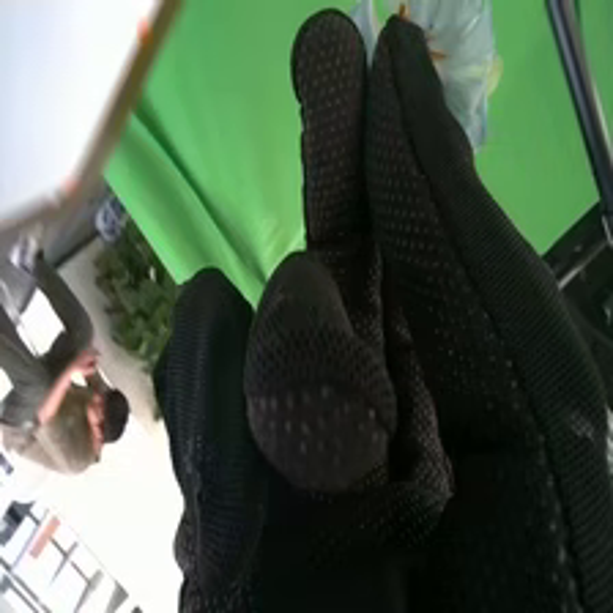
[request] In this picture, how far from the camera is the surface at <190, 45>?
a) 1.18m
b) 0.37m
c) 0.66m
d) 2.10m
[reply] a
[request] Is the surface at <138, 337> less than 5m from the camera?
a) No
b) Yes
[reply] b
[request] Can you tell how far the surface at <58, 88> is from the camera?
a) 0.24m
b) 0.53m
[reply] a
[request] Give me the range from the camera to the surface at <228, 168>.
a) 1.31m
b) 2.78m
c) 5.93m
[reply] a
